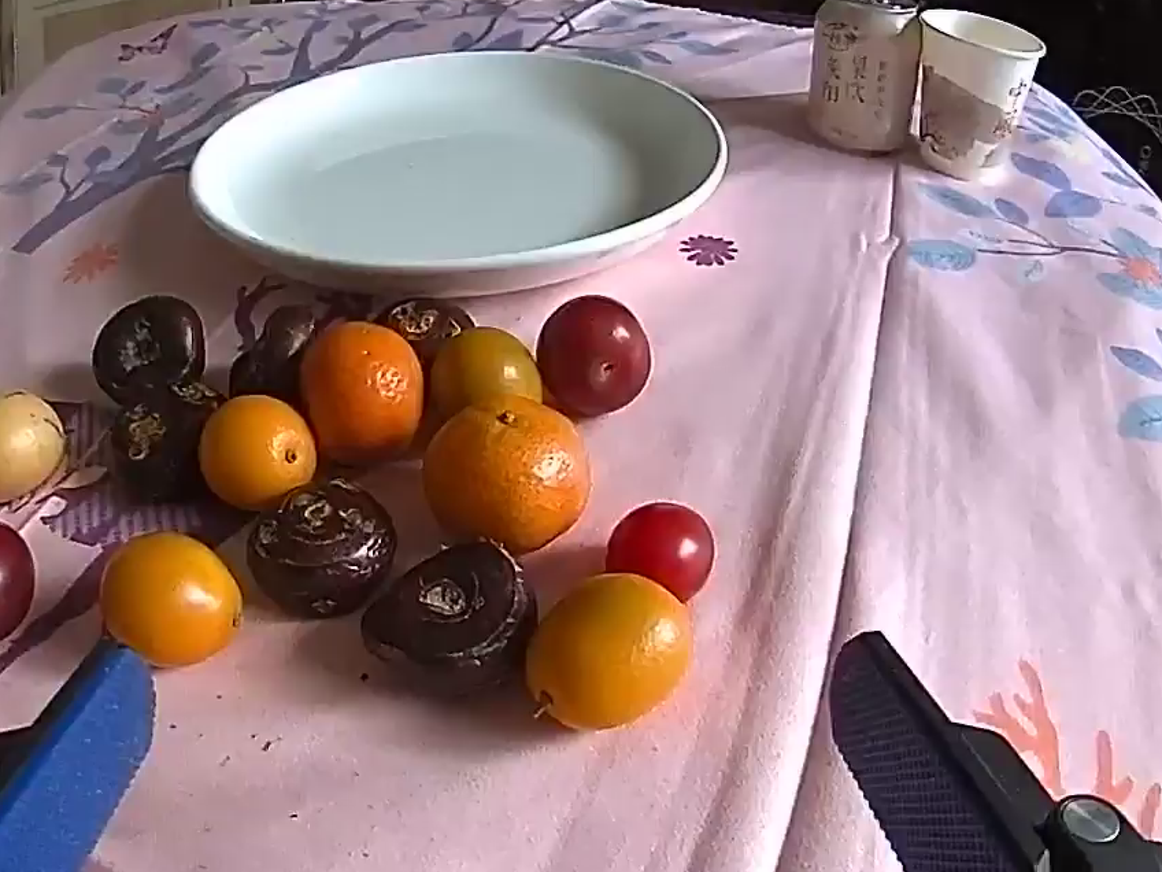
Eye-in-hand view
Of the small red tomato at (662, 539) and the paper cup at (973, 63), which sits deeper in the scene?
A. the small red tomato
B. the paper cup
B
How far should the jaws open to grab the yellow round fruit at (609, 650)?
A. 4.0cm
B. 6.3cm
A
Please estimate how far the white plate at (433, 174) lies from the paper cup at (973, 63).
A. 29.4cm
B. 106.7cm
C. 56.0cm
A
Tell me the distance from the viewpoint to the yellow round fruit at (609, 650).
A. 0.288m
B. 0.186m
B
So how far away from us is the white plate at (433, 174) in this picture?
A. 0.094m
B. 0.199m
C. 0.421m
C
